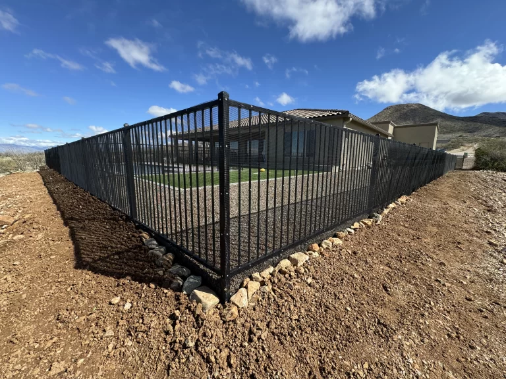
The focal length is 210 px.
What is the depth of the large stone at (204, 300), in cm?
204.9
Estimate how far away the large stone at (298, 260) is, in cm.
276.0
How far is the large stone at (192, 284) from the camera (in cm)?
225.6
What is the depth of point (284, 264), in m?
2.650
